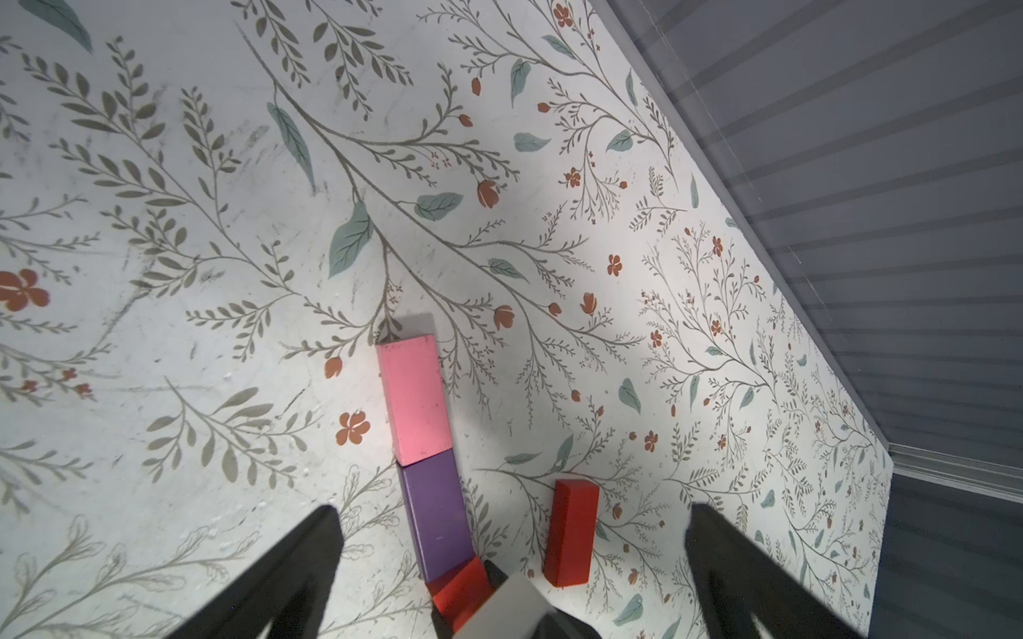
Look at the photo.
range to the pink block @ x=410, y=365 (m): 0.19
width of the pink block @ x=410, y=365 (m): 0.03
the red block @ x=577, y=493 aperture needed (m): 0.03
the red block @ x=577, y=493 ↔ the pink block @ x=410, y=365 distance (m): 0.14
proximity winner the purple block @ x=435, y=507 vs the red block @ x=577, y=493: purple block
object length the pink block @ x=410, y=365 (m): 0.06
